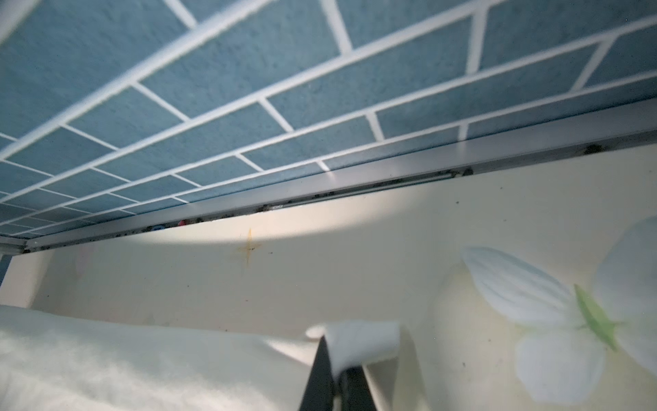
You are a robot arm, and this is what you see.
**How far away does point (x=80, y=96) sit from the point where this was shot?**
15.3 cm

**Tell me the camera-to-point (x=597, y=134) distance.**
15.6 cm

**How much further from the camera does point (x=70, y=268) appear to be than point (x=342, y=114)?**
20.3 cm

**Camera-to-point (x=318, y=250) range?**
20.3 cm

